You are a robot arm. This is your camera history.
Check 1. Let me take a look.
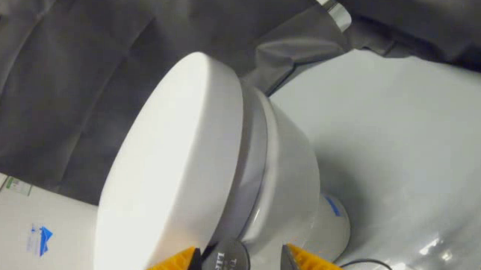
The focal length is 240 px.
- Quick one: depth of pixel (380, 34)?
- 66.7 centimetres
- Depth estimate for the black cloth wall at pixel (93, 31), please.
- 68.2 centimetres
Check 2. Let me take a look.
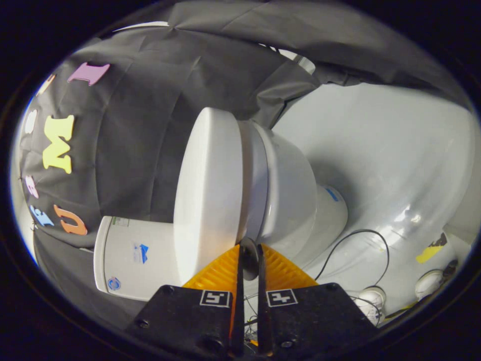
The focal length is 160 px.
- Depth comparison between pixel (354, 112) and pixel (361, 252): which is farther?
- pixel (354, 112)
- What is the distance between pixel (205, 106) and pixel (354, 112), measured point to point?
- 75.9 centimetres
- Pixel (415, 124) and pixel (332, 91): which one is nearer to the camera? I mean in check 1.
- pixel (415, 124)
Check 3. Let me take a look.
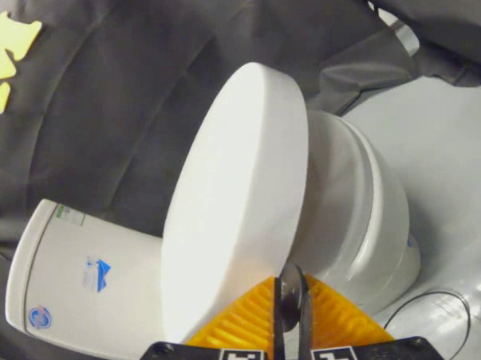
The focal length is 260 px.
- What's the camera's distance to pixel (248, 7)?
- 67.9 centimetres
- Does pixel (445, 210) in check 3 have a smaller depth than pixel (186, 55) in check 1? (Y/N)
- Y
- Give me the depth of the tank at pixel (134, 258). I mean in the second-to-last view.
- 36.1 centimetres
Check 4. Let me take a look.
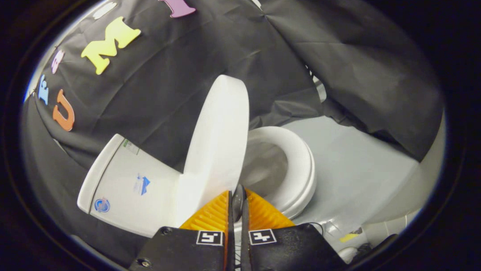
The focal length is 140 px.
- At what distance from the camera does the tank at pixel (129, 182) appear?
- 31.7 centimetres
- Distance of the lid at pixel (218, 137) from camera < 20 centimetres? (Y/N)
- Y
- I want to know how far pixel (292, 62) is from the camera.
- 77.0 centimetres
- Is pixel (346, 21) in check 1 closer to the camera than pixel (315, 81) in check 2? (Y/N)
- N
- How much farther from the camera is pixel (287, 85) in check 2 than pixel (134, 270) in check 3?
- 26.0 centimetres
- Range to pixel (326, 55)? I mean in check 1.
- 91.6 centimetres
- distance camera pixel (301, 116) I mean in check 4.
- 104.4 centimetres
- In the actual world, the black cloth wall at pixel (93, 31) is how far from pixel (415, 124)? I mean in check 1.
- 108.2 centimetres
